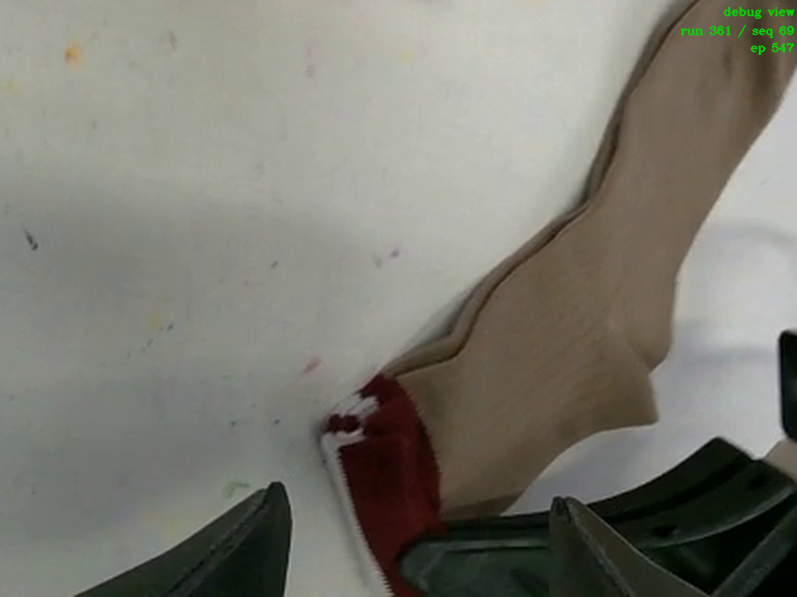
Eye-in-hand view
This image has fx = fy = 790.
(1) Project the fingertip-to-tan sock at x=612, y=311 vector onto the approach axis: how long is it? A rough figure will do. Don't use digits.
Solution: Fourteen centimetres
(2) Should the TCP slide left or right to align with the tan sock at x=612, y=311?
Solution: Right
